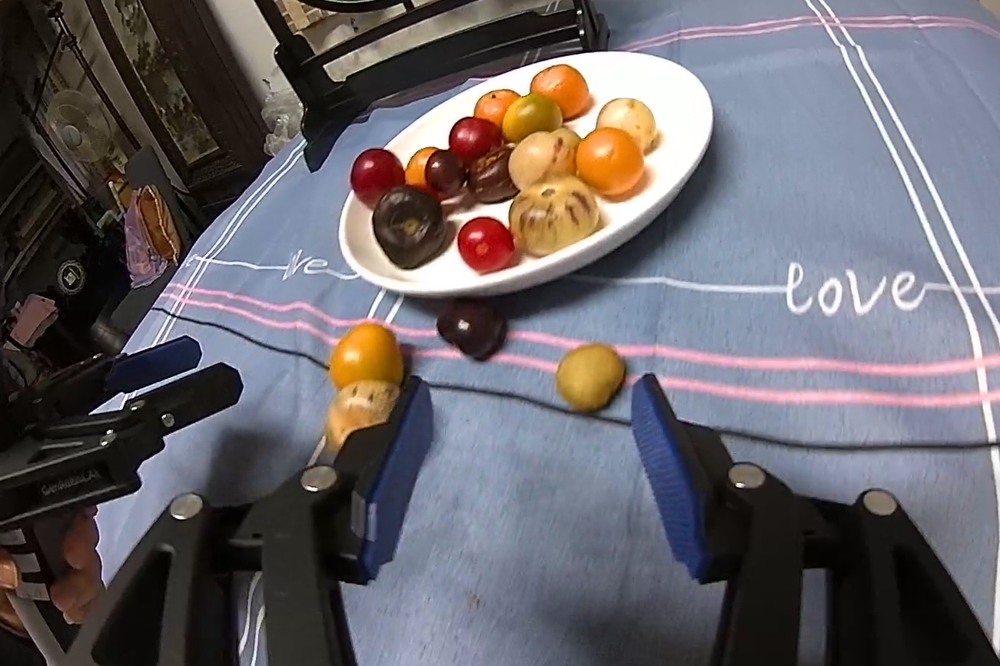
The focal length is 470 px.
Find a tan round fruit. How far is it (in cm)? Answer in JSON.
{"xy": [593, 370], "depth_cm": 18.2}
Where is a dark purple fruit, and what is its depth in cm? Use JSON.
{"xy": [469, 325], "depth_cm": 22.0}
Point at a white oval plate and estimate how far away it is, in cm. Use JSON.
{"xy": [678, 100], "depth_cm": 28.6}
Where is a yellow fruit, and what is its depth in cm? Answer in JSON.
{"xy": [367, 353], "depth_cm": 21.6}
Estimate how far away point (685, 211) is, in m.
0.245
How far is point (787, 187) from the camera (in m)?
0.226
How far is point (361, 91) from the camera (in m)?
0.515
